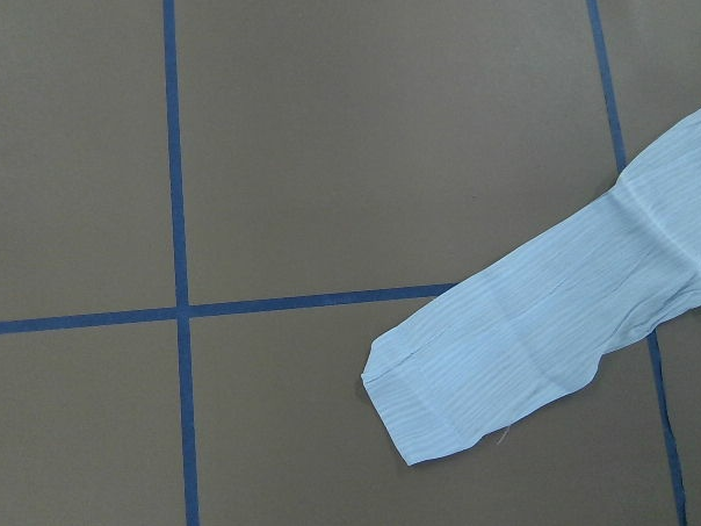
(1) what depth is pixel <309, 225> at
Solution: 46.2 centimeters
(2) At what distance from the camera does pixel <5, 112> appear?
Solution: 45.2 centimeters
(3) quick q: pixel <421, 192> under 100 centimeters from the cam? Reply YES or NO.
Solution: YES
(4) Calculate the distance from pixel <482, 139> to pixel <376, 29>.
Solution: 14.1 centimeters
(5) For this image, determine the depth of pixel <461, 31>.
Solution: 50.6 centimeters
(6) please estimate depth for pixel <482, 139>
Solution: 49.1 centimeters
